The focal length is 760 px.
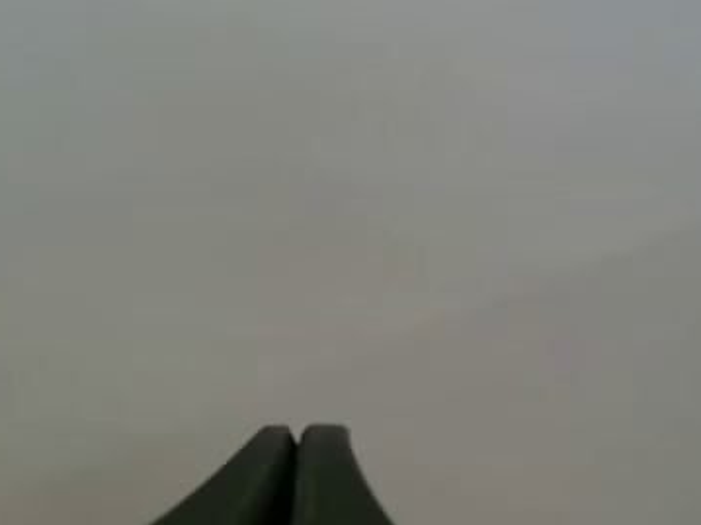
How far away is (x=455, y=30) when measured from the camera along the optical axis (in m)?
0.301

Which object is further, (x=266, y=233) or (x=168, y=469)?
(x=168, y=469)

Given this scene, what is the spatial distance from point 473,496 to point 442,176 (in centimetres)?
18.3

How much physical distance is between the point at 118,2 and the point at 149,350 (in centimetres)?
17.6

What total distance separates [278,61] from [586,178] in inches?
5.51

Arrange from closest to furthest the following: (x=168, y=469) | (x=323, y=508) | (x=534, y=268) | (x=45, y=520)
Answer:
(x=323, y=508)
(x=534, y=268)
(x=168, y=469)
(x=45, y=520)

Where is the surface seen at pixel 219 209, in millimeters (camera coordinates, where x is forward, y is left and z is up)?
(358, 61, 25)

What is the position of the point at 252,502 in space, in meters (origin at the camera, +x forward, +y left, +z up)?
(0.086, 0.011, -0.027)

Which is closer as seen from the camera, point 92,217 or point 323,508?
point 323,508

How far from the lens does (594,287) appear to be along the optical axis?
1.109ft

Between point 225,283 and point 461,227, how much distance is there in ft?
0.395

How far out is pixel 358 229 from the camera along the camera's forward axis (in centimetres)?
34.9

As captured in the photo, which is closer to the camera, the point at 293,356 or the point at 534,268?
the point at 534,268

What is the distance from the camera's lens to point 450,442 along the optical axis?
1.290 feet

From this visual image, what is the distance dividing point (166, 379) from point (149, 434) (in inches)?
1.66

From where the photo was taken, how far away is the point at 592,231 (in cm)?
32.7

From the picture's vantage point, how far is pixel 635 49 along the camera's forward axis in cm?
29.0

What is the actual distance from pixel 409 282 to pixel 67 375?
7.98 inches

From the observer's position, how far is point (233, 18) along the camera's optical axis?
317mm

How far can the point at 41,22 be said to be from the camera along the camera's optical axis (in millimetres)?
334

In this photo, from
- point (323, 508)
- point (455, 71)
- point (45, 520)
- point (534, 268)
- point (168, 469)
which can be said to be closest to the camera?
point (323, 508)

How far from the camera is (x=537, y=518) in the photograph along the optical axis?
40.5cm

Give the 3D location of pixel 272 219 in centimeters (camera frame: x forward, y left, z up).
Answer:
(35.5, 3.6, 2.0)
